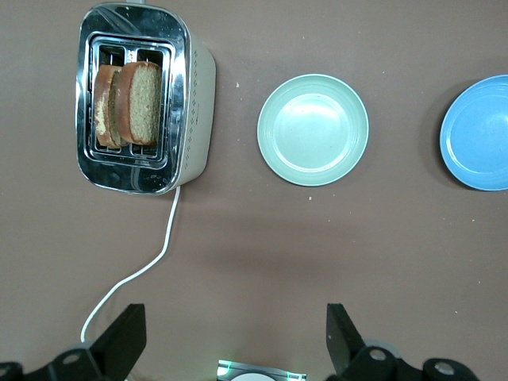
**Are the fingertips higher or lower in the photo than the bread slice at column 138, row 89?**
lower

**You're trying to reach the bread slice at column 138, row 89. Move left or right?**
left

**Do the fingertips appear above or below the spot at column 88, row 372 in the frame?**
above

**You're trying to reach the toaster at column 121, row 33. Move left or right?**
left

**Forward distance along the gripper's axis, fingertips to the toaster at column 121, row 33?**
about 25.4cm

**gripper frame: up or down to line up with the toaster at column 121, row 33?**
up

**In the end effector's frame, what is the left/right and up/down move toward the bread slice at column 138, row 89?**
13.8cm left and 17.3cm up

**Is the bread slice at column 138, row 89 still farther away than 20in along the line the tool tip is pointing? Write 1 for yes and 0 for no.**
0

